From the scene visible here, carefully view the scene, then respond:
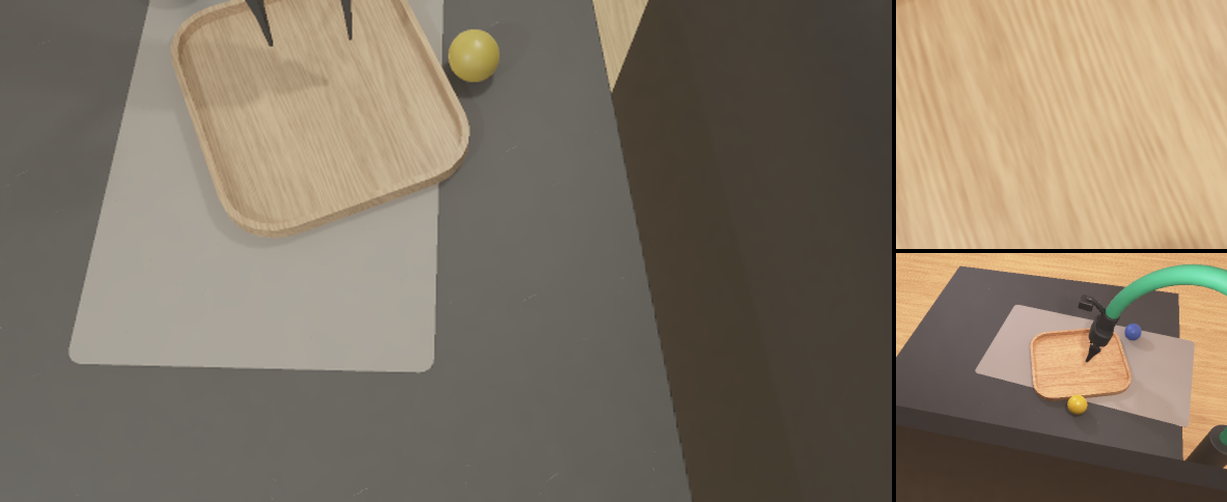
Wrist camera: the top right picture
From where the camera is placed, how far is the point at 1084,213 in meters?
0.226

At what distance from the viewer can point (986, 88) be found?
24.5 cm

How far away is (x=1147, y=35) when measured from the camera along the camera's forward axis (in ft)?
0.804

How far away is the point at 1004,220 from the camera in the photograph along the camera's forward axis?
0.229 meters

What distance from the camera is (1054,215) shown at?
0.746 ft

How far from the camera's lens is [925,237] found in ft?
0.754
